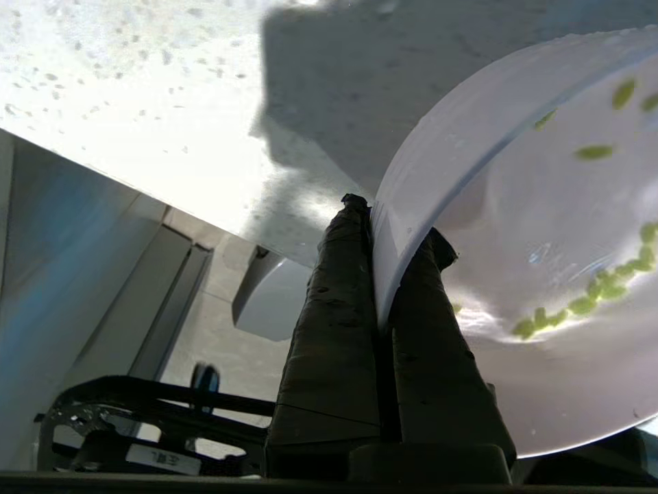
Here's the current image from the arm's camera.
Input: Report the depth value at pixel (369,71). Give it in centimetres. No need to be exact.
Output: 16 centimetres
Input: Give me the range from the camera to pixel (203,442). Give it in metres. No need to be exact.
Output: 0.26 metres
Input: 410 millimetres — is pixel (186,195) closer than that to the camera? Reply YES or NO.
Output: YES
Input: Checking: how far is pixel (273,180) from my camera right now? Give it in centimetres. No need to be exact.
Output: 19 centimetres
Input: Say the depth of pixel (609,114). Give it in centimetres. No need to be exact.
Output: 12 centimetres
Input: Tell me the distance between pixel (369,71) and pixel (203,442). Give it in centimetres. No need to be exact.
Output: 22 centimetres
